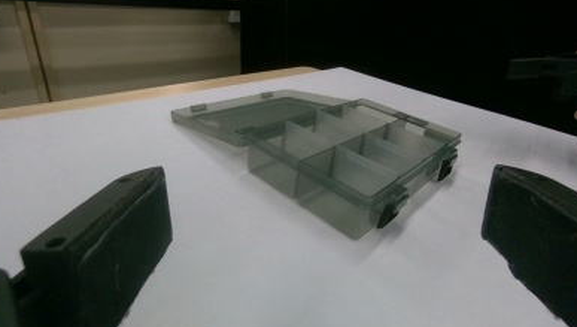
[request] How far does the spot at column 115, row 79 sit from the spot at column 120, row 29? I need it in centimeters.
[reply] 21.5 centimeters.
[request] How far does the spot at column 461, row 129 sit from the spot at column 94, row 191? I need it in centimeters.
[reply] 47.0 centimeters.
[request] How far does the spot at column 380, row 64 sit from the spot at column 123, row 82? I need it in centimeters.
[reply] 110.5 centimeters.
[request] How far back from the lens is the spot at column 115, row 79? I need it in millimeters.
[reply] 1411 millimeters.
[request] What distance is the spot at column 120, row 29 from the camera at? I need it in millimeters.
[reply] 1328 millimeters.
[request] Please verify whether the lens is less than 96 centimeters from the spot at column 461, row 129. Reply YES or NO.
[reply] YES.
